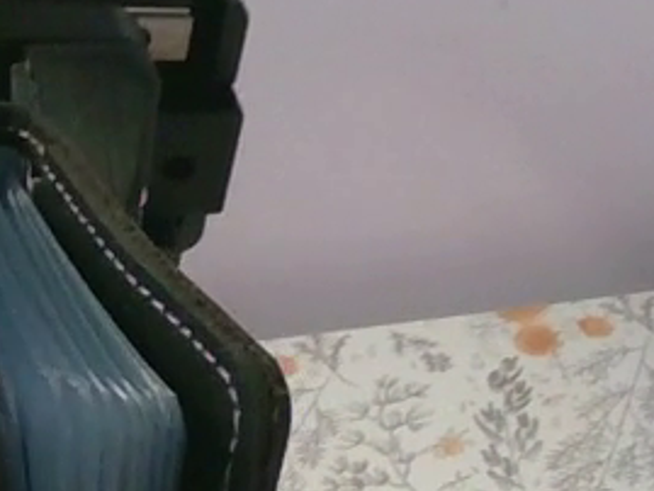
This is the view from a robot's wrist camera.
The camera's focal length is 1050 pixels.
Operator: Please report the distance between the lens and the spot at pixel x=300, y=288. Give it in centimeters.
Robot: about 72.8cm
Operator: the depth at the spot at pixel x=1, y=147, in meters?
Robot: about 0.133m
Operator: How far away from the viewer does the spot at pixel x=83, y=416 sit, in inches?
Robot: about 3.3in
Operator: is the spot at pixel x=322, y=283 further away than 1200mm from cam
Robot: no
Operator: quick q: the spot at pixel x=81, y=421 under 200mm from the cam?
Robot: yes
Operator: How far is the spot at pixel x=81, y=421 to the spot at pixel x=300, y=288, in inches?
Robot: about 25.3in
